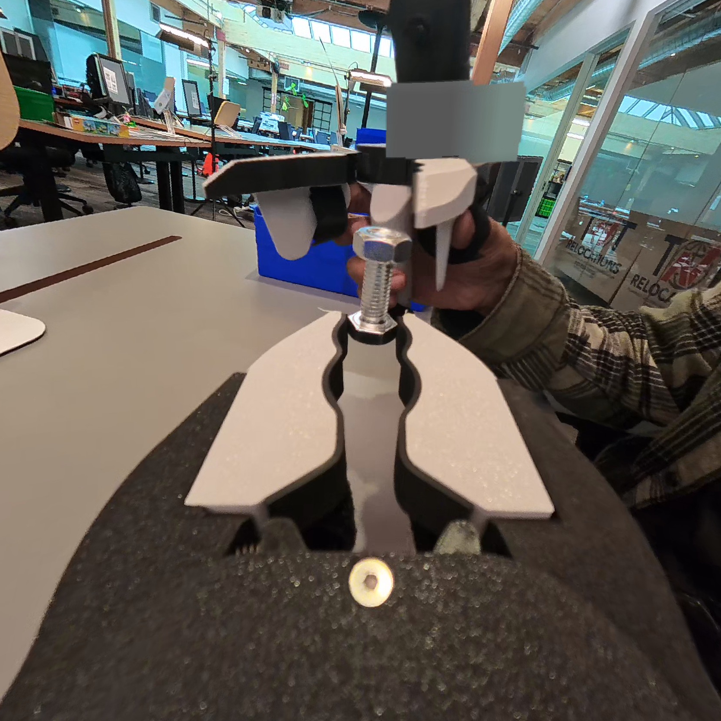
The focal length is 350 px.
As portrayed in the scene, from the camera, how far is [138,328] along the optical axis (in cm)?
36.7

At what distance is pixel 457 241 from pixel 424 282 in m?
0.052

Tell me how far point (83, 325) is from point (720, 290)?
61.6cm

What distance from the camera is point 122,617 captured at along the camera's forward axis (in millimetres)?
52

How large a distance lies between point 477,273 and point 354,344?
20.8 centimetres

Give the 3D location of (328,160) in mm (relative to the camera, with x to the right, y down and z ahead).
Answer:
(-18, -116, 195)

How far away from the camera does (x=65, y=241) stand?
517 mm

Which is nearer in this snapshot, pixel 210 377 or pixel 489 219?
pixel 489 219

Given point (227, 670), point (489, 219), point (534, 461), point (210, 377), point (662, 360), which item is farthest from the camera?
point (662, 360)

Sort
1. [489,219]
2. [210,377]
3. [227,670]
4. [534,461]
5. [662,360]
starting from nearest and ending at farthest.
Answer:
[227,670], [534,461], [489,219], [210,377], [662,360]

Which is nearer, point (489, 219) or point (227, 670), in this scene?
point (227, 670)

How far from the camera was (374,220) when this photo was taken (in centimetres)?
21.2

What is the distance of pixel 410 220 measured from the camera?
20.8 centimetres

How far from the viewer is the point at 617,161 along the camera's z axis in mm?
3140

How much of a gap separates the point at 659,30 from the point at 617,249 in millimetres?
1984

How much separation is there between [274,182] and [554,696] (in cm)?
20.9

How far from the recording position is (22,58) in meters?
2.309

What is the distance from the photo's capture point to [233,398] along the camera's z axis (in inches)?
3.46

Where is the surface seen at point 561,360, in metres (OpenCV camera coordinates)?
(0.211, -0.003, 0.353)

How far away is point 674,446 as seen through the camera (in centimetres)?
29.5

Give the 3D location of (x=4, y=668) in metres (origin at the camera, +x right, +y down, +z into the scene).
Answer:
(-0.140, 0.120, 0.152)

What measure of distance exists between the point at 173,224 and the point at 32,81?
2.686 m

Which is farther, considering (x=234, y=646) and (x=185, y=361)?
(x=185, y=361)
